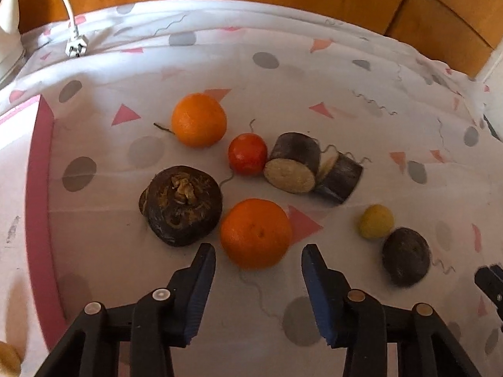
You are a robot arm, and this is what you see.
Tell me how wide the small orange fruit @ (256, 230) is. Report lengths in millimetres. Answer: 38 millimetres
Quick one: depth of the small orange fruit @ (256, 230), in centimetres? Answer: 11.5 centimetres
